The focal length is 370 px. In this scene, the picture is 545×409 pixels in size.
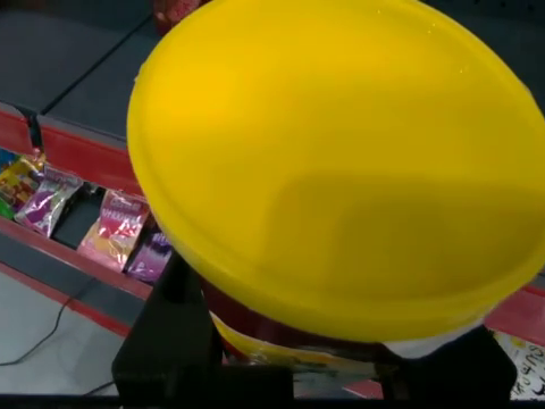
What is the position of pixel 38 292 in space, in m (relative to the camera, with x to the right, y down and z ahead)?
(-0.751, 0.283, 1.171)

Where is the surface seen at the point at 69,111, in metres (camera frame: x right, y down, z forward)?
(-0.176, -0.080, 0.318)

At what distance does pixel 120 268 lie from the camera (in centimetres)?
68.3

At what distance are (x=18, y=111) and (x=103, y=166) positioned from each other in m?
0.103

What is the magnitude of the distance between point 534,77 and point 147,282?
24.31 inches

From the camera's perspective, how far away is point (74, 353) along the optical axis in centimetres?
108.2

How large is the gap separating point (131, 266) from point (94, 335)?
22.57 inches

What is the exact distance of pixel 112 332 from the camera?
110.0 cm

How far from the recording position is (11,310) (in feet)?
3.775

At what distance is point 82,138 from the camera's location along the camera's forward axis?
30.1cm

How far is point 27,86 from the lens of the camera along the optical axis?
13.60 inches

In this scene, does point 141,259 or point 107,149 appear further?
point 141,259

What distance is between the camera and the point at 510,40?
1.171 feet

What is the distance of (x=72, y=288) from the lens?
3.564ft

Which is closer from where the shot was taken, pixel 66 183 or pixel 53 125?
pixel 53 125

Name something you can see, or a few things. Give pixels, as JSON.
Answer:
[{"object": "chip can", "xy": [342, 170]}]

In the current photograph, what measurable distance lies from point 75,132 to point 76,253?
1.597 ft

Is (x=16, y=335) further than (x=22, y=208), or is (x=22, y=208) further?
(x=16, y=335)
